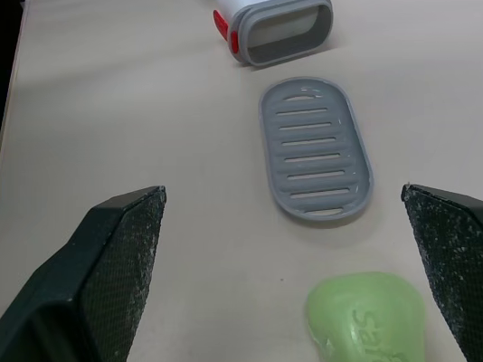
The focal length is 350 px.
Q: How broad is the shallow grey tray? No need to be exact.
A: 6cm.
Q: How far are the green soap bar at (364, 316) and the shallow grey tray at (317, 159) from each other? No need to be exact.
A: 10cm.
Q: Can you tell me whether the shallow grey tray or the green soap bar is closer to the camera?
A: The green soap bar.
